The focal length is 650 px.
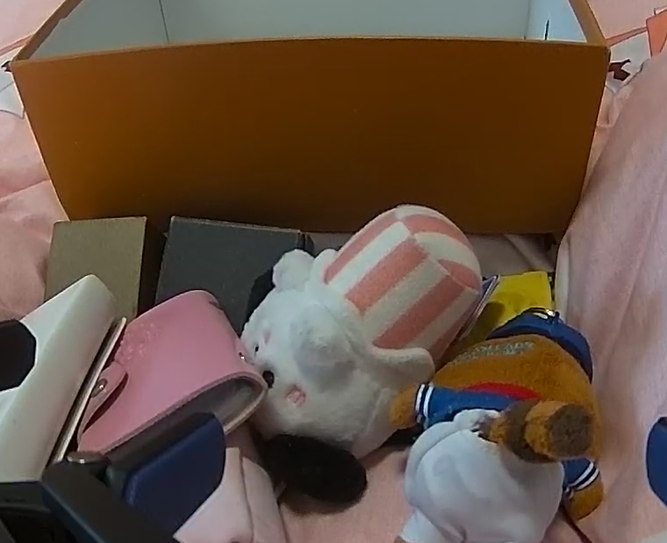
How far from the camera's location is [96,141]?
0.34 metres

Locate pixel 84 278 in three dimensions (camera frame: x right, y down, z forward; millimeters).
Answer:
(-121, 3, 303)

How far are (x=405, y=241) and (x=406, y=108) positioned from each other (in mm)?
90

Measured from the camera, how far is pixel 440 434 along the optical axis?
191mm

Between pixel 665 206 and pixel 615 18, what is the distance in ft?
0.73

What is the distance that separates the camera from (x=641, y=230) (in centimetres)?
27.7

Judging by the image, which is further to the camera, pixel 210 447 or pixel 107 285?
pixel 107 285

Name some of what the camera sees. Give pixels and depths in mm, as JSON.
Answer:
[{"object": "striped hat", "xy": [407, 276], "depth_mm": 242}, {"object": "orange box", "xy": [319, 130], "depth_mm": 320}]

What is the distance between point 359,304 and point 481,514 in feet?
0.31

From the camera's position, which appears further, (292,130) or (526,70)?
(292,130)

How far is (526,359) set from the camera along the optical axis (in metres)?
0.24

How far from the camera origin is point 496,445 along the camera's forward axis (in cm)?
17.6

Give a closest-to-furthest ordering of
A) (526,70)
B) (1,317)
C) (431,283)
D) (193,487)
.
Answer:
(193,487)
(431,283)
(526,70)
(1,317)

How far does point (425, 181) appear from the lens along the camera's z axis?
1.102ft

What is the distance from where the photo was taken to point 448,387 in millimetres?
237

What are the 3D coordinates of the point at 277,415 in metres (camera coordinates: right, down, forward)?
(-0.022, 0.055, 0.250)

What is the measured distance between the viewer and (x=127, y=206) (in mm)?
373

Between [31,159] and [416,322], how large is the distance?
1.096 ft
